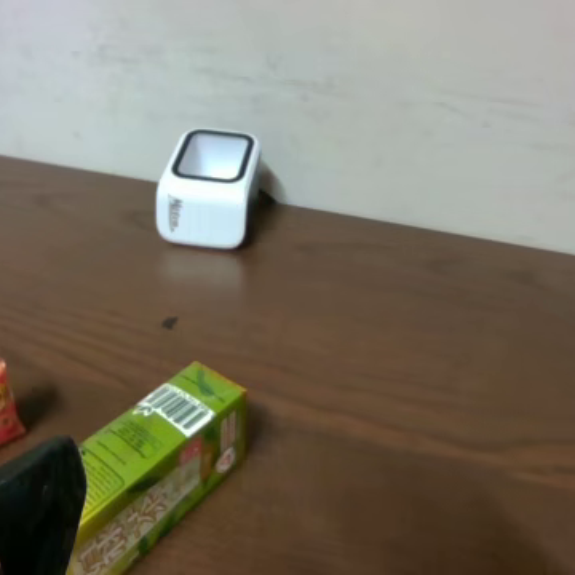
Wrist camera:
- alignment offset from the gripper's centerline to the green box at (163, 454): Left by 7.3 centimeters and down by 8.7 centimeters
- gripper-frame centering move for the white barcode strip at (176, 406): Left by 7.5 centimeters and down by 8.3 centimeters
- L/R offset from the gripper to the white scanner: Left by 12.1 centimeters
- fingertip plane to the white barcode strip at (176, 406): 12.7 centimeters
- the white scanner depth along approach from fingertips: 41.1 centimeters
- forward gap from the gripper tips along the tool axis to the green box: 9.9 centimeters
